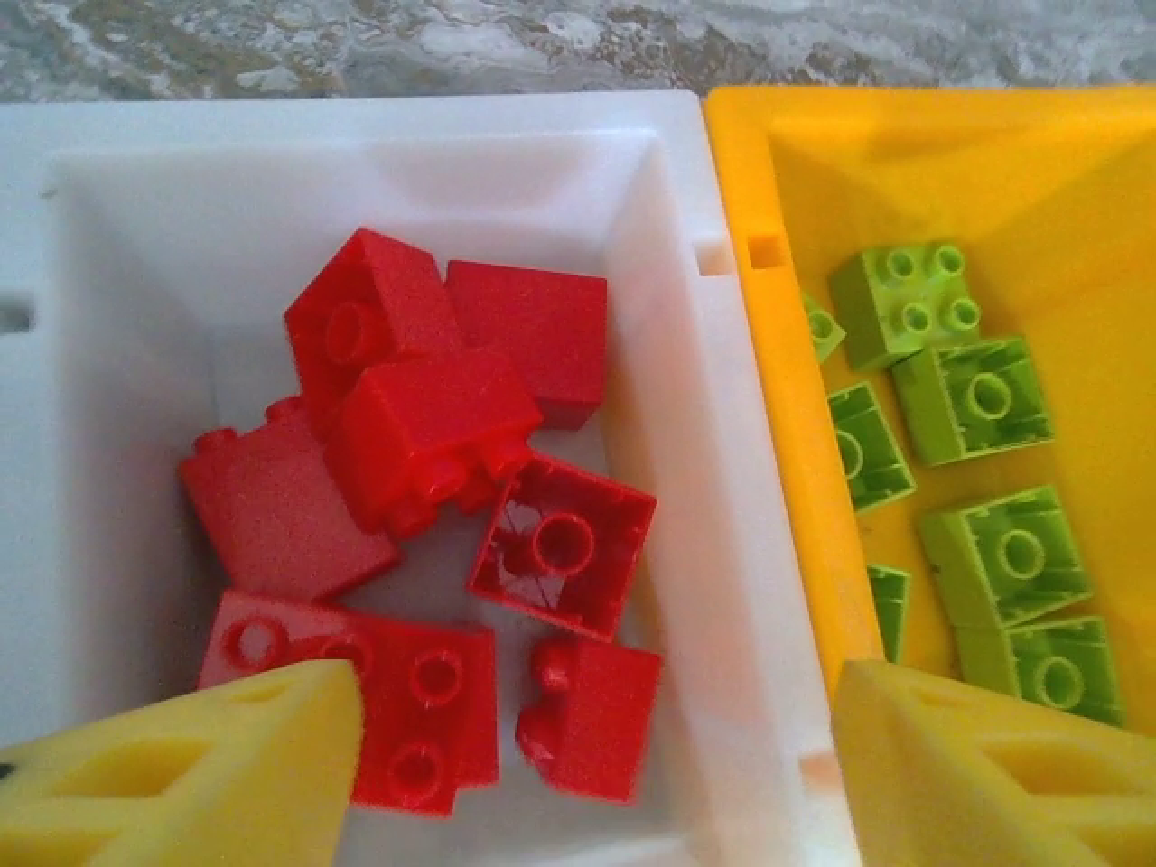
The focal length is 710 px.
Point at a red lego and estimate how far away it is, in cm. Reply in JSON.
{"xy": [560, 551], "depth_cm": 15.1}
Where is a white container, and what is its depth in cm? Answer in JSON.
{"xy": [167, 226], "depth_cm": 12.9}
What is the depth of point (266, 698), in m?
0.08
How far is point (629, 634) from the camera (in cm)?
18.3
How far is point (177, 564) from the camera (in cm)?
14.0
